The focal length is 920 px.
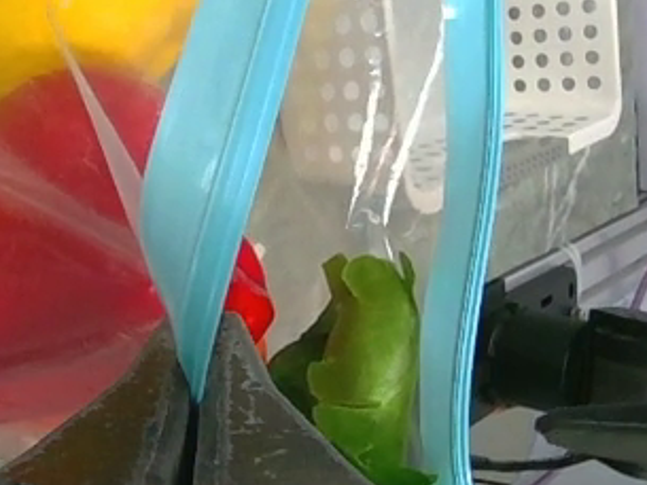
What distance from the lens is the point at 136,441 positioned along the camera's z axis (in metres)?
0.090

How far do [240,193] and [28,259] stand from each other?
0.257 ft

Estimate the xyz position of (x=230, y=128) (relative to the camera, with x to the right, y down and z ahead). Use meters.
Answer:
(-0.012, -0.015, 0.120)

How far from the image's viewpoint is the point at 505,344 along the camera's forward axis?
58.9cm

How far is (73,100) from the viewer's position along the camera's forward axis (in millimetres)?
188

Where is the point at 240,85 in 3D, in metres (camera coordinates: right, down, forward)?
(-0.011, -0.021, 0.120)

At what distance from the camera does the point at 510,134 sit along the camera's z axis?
519mm

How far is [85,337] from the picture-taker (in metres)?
0.182

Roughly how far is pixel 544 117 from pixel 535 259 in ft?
0.456

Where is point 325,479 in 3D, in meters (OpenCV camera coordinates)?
(0.000, 0.021, 0.081)

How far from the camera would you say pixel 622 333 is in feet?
1.759

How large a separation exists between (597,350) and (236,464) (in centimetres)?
49.2

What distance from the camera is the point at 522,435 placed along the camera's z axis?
0.647m

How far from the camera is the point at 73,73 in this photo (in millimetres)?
186

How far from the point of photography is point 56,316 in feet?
0.594
